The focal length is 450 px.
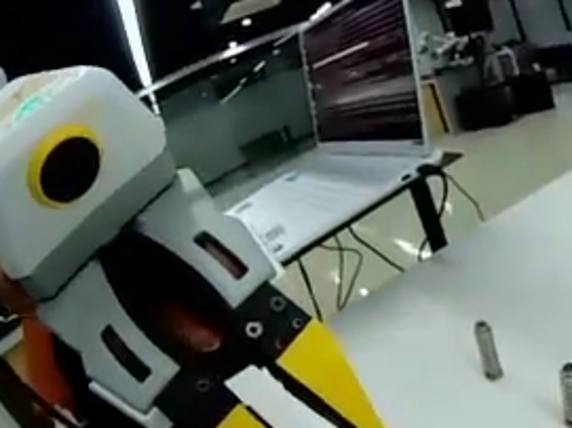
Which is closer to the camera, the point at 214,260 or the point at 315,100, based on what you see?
the point at 214,260

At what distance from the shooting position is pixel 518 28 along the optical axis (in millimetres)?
4619

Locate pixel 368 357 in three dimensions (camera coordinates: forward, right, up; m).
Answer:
(0.461, 0.088, -0.155)

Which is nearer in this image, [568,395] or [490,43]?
[568,395]

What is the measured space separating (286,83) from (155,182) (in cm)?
585.8

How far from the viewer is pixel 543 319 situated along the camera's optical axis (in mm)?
378

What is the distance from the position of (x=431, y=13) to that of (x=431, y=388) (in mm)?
5966

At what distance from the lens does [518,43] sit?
4.670m

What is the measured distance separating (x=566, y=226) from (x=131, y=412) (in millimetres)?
580

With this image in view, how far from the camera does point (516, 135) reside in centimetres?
396.6

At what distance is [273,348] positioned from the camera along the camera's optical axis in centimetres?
14.1

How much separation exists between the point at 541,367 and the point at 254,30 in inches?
235.29

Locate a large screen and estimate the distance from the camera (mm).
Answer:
(364, 60), 609 mm

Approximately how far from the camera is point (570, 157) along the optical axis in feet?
9.434

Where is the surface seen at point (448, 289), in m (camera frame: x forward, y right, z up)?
(0.513, 0.197, -0.090)

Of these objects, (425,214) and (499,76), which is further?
(499,76)

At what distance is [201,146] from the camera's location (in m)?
5.967

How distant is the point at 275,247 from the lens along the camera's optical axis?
0.503 metres
